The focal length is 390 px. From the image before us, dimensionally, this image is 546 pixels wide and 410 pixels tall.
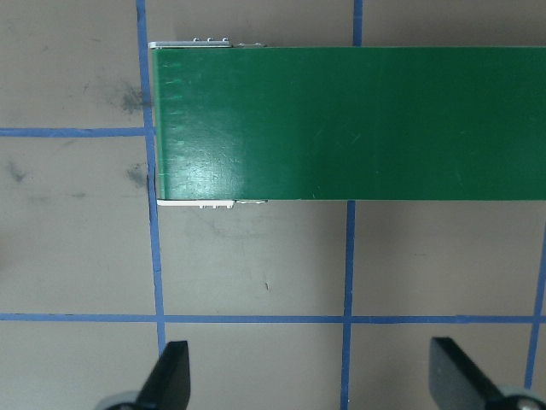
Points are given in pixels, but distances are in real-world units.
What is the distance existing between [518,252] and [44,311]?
60.3 centimetres

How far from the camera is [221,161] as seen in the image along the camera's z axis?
40.0 cm

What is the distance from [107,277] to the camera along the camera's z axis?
0.498 meters

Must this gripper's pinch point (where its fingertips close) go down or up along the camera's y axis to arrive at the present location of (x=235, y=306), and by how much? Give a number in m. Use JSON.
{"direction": "down", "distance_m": 0.071}

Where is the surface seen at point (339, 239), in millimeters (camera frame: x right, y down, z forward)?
(76, 43, 483)

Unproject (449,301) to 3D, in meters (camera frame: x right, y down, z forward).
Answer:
(0.217, 0.123, 0.496)

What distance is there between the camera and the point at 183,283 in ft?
1.633

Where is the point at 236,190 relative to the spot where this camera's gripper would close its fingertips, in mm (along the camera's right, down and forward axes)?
(-53, -72, 242)

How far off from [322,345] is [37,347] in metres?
0.375

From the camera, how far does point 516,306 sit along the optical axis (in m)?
0.496

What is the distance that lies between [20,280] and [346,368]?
0.434 m

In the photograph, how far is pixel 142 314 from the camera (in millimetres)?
507

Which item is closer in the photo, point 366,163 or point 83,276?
point 366,163

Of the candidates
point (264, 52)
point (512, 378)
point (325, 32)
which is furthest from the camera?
point (512, 378)

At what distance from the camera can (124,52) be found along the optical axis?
1.473 ft

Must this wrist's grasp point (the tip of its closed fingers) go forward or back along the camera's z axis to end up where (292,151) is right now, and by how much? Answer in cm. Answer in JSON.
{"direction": "forward", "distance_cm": 23.7}

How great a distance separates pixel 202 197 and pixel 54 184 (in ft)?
0.685

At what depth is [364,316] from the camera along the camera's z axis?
502 mm

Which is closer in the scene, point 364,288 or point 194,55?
point 194,55

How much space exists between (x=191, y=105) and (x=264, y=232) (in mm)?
176

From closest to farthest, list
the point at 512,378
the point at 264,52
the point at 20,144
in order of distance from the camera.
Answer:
the point at 264,52 < the point at 20,144 < the point at 512,378

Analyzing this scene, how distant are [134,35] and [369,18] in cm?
26.5

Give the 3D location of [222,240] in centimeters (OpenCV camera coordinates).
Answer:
(-6.7, 4.5, 48.6)

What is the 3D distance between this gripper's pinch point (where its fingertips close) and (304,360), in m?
0.383

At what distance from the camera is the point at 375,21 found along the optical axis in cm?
43.9

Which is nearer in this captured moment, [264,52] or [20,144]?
[264,52]

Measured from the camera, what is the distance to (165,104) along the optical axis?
392 millimetres
